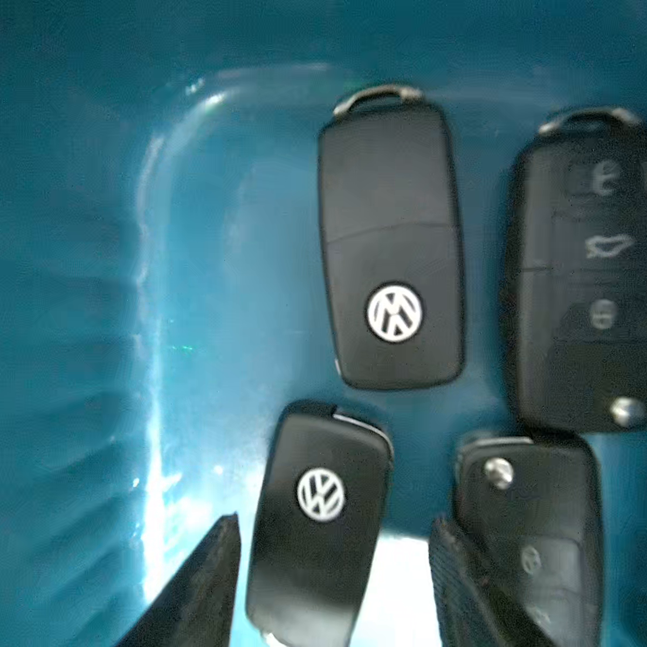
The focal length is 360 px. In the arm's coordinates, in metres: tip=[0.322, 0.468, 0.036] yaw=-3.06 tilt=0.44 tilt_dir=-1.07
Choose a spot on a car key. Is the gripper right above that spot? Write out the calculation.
Car key: pixel (319, 537)
Going straight down, the gripper lands at: (349, 532)
Error right in the picture ≈ -0.006 m
Error up in the picture ≈ 0.001 m
Picture right, in the arm's axes = (cos(yaw), sin(yaw)) = (cos(-3.06), sin(-3.06)) = (-0.997, -0.082)
Picture up, in the arm's axes = (-sin(yaw), cos(yaw)) = (0.082, -0.997)
Move = error right × picture right + error up × picture up = -0.006 × (-0.997, -0.082) + 0.001 × (0.082, -0.997) = (0.006, -0.001) m
Target = tip + move = (0.322, 0.468) + (0.006, -0.001) = (0.328, 0.467) m
Distance to move = √(0.006² + (-0.001)²) = 0.006 m
Lined up (within 0.02 m)? 0.006 < 0.02, so yes
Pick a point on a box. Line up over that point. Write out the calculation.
Box: pixel (12, 280)
Going straight down, the gripper lands at: (349, 532)
Error right in the picture ≈ -0.067 m
Error up in the picture ≈ 0.060 m
Picture right, in the arm's axes = (cos(yaw), sin(yaw)) = (cos(-3.06), sin(-3.06)) = (-0.997, -0.082)
Picture up, in the arm's axes = (-sin(yaw), cos(yaw)) = (0.082, -0.997)
Move = error right × picture right + error up × picture up = -0.067 × (-0.997, -0.082) + 0.060 × (0.082, -0.997) = (0.072, -0.054) m
Target = tip + move = (0.322, 0.468) + (0.072, -0.054) = (0.394, 0.414) m
Distance to move = √(0.072² + (-0.054)²) = 0.090 m
Lined up to begin with (within 0.02 m)? 0.090 ≥ 0.02, so no
